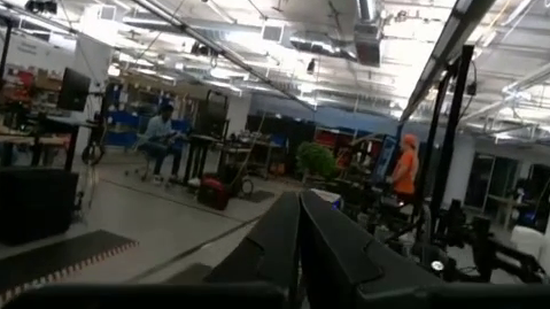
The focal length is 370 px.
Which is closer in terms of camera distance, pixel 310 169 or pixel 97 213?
pixel 310 169

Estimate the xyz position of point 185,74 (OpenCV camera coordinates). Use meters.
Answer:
(-1.450, -1.300, 5.950)

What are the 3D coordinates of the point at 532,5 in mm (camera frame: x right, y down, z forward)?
(2414, -1402, 3464)

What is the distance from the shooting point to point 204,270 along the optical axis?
11.333ft

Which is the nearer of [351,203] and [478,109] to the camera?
[351,203]

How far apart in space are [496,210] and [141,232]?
4.834 meters

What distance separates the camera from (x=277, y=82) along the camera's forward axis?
5855 millimetres

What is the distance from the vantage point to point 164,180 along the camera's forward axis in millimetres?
6265

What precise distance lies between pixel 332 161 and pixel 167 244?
8.120 ft

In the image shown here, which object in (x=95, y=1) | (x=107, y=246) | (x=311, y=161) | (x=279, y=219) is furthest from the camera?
(x=95, y=1)

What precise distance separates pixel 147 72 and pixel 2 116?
2550 millimetres

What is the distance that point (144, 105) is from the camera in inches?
234.42

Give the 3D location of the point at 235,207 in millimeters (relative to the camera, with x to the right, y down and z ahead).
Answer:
(-620, 831, 5898)

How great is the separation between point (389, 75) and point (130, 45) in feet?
13.103

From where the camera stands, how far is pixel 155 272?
320.7cm

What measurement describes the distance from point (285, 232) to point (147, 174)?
648.6 centimetres

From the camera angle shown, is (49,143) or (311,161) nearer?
(311,161)

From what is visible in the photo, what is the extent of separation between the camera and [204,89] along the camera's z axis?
6076 mm

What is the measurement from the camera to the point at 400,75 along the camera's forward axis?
5503 mm

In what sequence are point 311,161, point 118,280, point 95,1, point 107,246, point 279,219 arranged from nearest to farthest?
point 279,219, point 311,161, point 118,280, point 107,246, point 95,1

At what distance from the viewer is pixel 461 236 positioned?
1850 mm

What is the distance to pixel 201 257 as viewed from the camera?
371.3cm

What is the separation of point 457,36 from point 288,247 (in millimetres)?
3240
